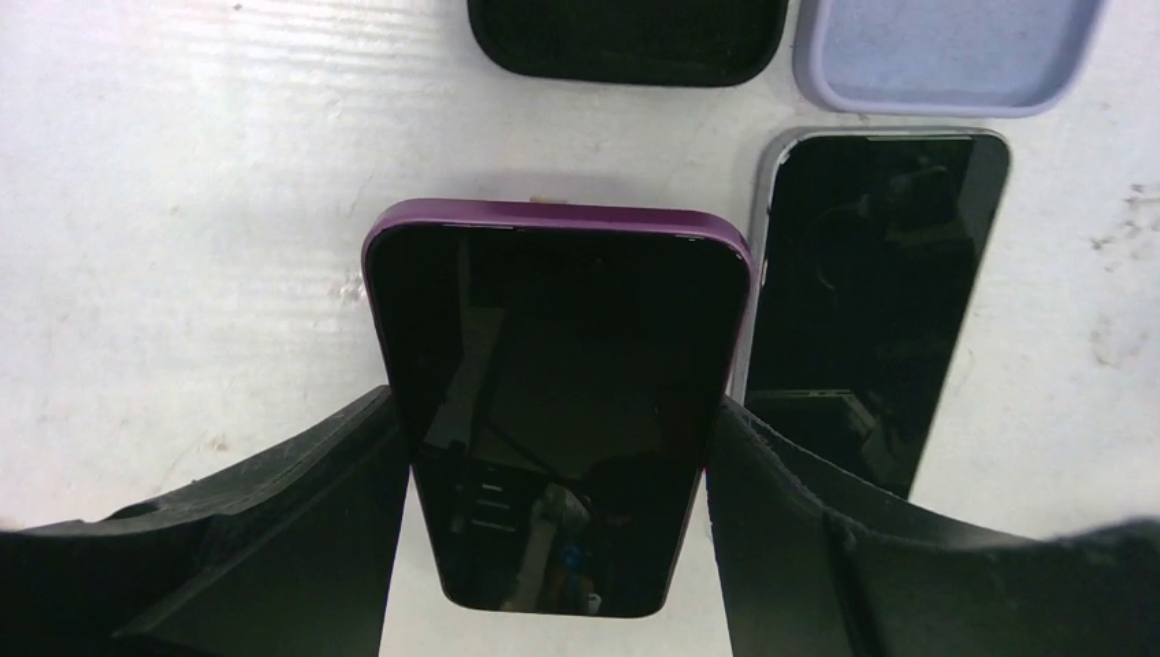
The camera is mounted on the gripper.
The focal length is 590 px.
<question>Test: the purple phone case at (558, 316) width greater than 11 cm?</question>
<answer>no</answer>
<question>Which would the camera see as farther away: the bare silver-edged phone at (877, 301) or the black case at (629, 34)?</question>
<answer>the bare silver-edged phone</answer>
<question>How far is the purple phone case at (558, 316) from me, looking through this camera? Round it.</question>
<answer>11 cm</answer>
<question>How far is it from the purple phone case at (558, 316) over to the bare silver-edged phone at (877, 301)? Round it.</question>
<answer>12 cm</answer>
